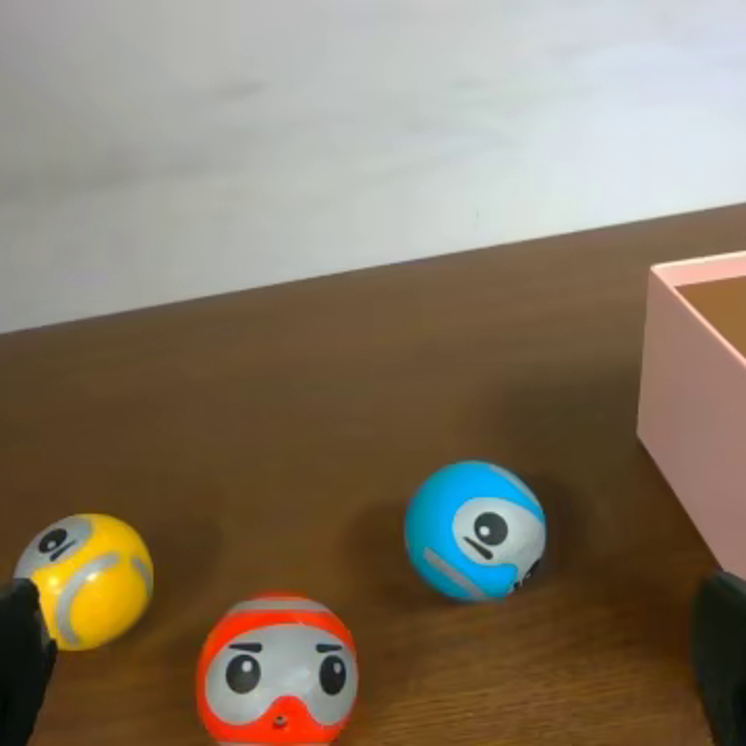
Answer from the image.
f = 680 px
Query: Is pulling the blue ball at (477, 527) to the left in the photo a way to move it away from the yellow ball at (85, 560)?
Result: no
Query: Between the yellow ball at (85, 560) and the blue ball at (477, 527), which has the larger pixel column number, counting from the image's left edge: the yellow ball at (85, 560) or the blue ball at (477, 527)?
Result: the blue ball
